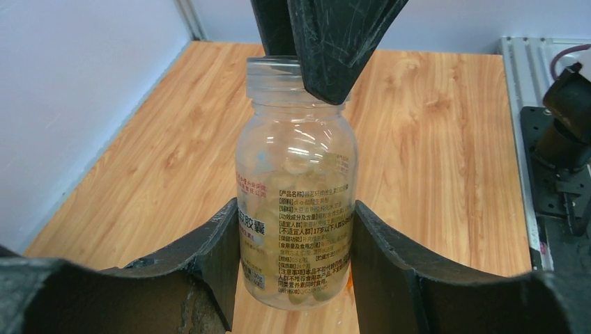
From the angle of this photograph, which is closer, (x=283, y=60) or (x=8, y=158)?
(x=283, y=60)

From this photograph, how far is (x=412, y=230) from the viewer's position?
1.330 feet

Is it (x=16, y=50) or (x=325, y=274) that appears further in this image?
(x=16, y=50)

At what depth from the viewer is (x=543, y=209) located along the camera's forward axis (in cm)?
39.0

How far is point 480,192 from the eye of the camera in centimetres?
42.4

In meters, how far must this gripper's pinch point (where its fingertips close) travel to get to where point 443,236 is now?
0.32

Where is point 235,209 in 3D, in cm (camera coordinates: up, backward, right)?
(-1.6, -12.4, -2.7)

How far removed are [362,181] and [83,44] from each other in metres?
0.55

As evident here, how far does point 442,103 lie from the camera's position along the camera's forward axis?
20.97 inches

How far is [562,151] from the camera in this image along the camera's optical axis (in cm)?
39.6

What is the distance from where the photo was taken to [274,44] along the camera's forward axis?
0.12 meters

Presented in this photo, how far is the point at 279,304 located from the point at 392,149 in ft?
1.34

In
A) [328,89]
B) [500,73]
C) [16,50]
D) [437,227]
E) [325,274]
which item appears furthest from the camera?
[500,73]

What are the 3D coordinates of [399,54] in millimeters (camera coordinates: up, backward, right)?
(241, -628, 207)

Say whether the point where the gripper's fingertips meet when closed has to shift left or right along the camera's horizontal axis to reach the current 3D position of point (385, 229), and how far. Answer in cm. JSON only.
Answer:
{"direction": "right", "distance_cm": 3.1}

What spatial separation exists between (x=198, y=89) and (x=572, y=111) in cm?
62.3

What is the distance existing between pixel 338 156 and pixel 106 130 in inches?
25.33

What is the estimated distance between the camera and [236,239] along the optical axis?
118mm

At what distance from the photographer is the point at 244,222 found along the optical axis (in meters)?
0.12

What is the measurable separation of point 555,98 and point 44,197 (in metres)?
0.77

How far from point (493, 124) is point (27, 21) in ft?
2.46

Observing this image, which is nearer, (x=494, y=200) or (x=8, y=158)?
(x=494, y=200)

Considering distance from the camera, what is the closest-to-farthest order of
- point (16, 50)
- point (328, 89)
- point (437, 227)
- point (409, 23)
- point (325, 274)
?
1. point (328, 89)
2. point (325, 274)
3. point (437, 227)
4. point (16, 50)
5. point (409, 23)

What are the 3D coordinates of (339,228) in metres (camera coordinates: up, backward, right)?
(-0.023, -0.116, 0.015)

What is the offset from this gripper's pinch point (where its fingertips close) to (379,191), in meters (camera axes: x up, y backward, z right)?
(-0.014, -0.298, 0.118)

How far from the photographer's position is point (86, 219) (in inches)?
19.13

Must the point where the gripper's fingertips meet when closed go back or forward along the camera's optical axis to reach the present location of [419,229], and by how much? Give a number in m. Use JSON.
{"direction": "forward", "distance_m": 0.256}
